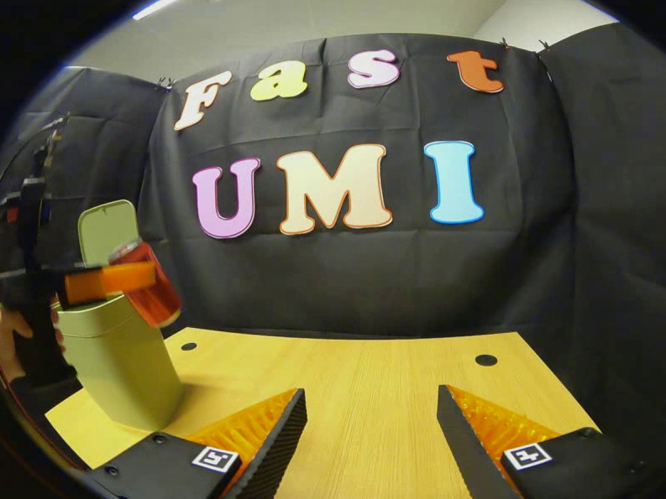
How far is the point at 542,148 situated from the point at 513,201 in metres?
0.295

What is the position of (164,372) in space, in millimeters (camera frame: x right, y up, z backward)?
(-347, -252, -417)

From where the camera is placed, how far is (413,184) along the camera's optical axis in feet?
2.641

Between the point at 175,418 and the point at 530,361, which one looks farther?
the point at 530,361

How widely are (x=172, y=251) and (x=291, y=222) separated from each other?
0.545 meters

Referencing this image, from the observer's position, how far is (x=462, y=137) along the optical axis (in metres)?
0.773

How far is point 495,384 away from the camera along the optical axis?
428 mm

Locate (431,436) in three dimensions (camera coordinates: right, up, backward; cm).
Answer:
(15.1, -33.4, -32.3)

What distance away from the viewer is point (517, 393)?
37.8cm

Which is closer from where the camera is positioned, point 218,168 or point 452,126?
point 452,126

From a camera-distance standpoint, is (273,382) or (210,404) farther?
(273,382)

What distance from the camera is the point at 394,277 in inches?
32.31

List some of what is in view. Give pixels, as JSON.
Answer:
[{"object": "green garbage bin", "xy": [117, 363]}]

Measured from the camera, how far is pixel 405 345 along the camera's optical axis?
0.658m

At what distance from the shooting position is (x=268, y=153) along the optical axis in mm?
916

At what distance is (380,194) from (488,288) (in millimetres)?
482

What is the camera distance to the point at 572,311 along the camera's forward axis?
2.295ft

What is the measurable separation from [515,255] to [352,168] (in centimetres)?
60.4
